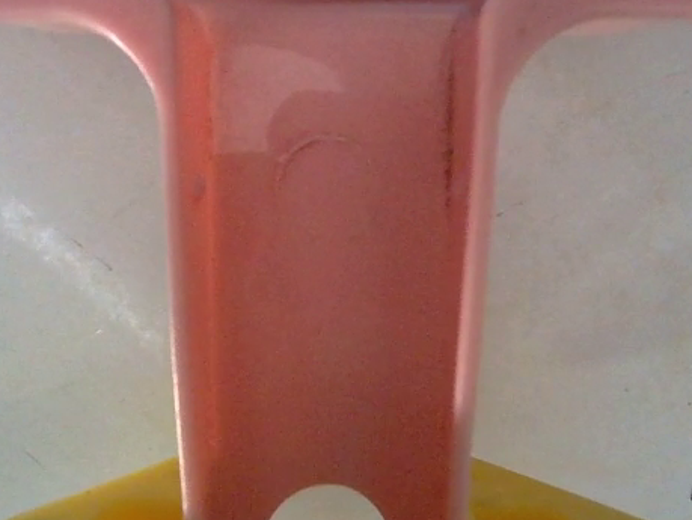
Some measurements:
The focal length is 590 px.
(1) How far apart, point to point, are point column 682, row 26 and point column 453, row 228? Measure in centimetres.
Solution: approx 5.6 centimetres
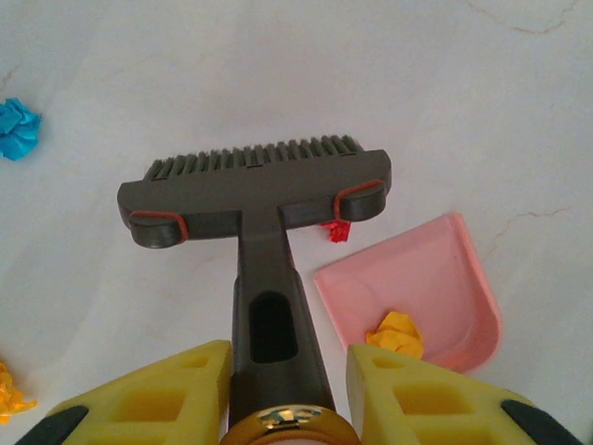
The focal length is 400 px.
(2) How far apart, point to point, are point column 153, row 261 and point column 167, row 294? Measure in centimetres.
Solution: approx 2.8 centimetres
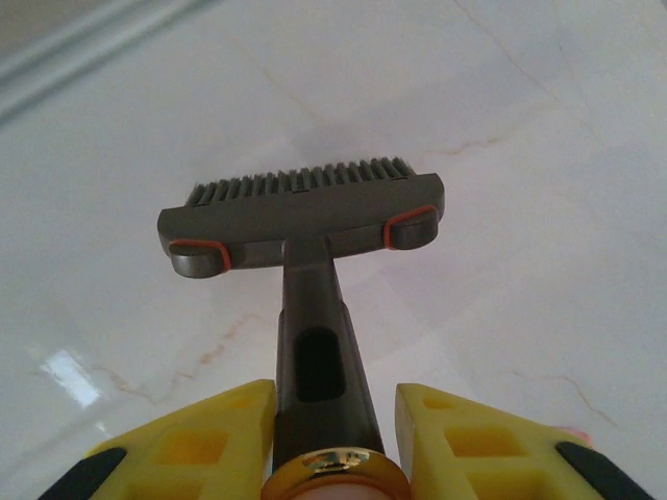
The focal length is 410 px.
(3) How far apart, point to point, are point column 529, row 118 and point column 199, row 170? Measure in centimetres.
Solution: approx 27.3 centimetres
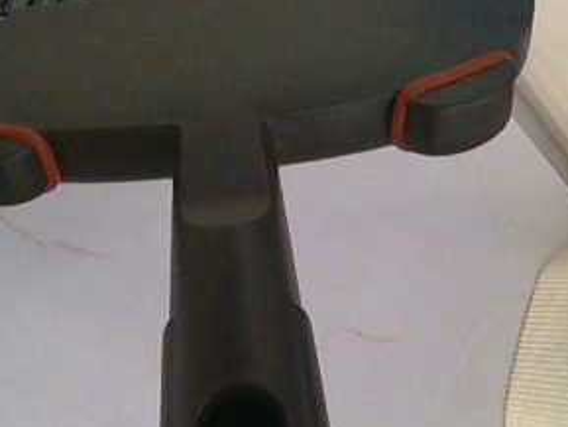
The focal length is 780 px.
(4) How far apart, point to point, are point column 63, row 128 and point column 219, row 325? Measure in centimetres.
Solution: approx 5.9 centimetres
